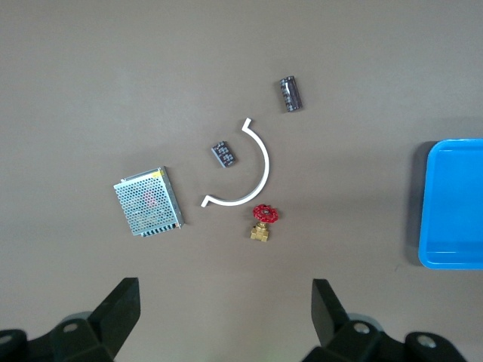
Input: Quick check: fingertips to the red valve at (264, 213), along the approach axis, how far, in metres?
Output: Roughly 0.414 m ahead of the tips.
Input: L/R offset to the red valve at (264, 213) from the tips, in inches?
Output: I'd say 2.0 in to the right.
